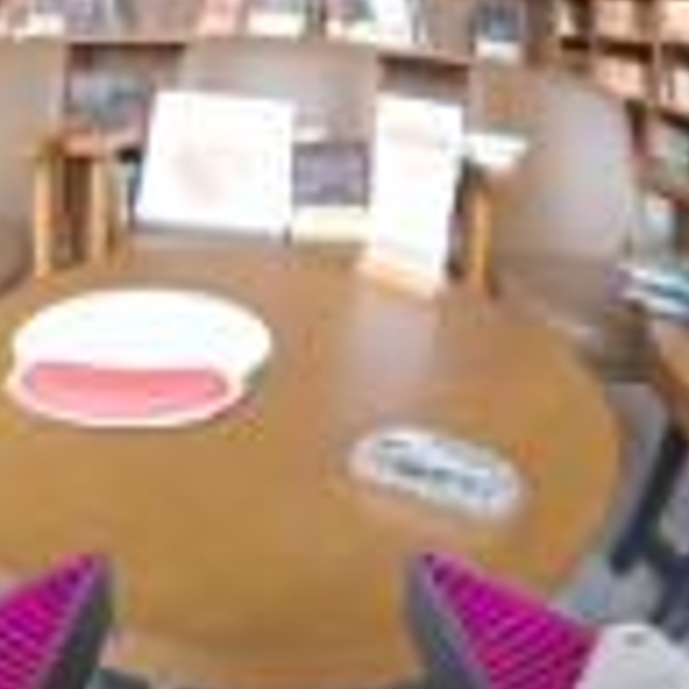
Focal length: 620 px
The point at column 607, row 174 is how far from the camera? Measure in mm. Just the number.
=> 1355
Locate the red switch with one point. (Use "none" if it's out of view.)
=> none
Check whether the camera can see a round wooden table.
=> Yes
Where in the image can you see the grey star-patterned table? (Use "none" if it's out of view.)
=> none
